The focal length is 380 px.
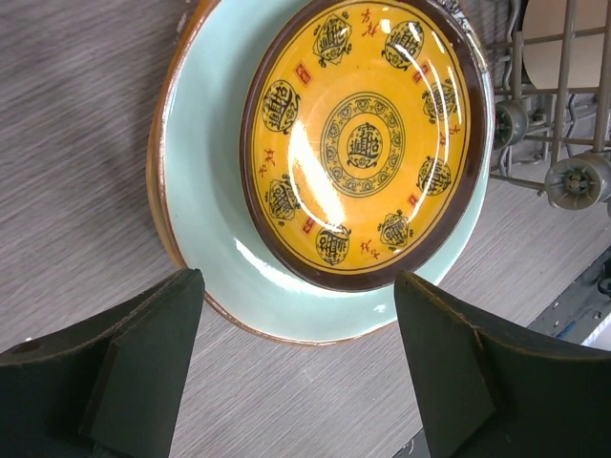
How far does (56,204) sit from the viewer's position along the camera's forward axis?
16.2cm

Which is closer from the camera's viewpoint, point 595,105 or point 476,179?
point 476,179

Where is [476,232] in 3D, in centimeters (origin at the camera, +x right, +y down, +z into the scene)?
(14.0, 0.1, 30.6)

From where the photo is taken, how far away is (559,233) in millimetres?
370

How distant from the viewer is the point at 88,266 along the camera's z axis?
0.175 meters

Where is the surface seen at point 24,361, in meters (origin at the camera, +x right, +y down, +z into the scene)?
(-0.042, 0.019, 0.055)

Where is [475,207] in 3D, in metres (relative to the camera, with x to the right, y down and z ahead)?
(0.108, -0.015, 0.237)

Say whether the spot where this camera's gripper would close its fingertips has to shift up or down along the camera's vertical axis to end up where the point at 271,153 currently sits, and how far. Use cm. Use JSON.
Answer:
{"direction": "up", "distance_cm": 5.4}

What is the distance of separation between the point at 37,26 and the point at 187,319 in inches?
4.98

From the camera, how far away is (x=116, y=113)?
0.163 metres

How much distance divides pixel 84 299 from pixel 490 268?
309mm

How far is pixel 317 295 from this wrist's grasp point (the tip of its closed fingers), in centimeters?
5.4

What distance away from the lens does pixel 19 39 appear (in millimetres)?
141

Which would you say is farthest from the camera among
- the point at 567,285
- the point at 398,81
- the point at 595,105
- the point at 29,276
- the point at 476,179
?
the point at 567,285

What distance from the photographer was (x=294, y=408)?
0.871 feet

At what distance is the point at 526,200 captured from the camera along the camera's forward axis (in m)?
0.327

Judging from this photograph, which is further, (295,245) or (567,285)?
(567,285)

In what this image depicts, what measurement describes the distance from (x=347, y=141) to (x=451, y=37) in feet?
0.258

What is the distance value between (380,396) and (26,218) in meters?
0.274

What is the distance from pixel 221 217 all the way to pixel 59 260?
0.078 metres

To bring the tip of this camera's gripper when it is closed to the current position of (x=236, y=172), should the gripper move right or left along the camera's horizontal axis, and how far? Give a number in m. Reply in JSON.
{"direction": "left", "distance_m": 0.027}

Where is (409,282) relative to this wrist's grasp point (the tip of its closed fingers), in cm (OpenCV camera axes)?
(3.9, 0.0, -2.0)

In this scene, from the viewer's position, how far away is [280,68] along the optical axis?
158 mm

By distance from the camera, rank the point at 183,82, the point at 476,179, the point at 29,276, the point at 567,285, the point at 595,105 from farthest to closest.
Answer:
1. the point at 567,285
2. the point at 595,105
3. the point at 476,179
4. the point at 29,276
5. the point at 183,82

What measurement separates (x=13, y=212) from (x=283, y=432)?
216 mm

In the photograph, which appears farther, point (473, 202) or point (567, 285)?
point (567, 285)

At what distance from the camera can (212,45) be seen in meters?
0.143
